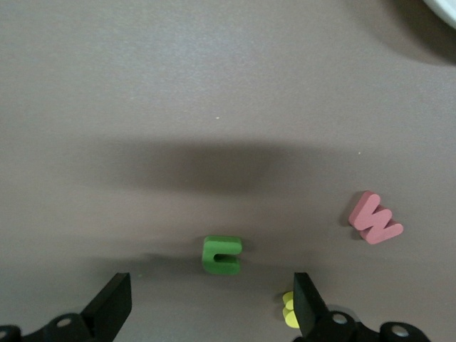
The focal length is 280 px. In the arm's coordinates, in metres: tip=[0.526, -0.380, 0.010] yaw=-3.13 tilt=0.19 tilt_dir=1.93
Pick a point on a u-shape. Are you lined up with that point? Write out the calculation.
U-shape: at (222, 254)
Spot straight below the gripper: (212, 267)
Gap right in the image ≈ 0.007 m
Gap up in the image ≈ 0.004 m
Image right, in the arm's axes = (cos(yaw), sin(yaw)) = (cos(-3.13), sin(-3.13)) = (-1.000, -0.012)
Image up, in the arm's axes = (-sin(yaw), cos(yaw)) = (0.012, -1.000)
Move = gap right × image right + gap up × image up = 0.007 × (-1.000, -0.012) + 0.004 × (0.012, -1.000) = (-0.007, -0.004) m
New position = tip + move = (0.526, -0.380) + (-0.007, -0.004) = (0.519, -0.384) m
Distance to move = √((-0.007)² + (-0.004)²) = 0.008 m
Lined up (within 0.02 m)? 0.008 < 0.02, so yes
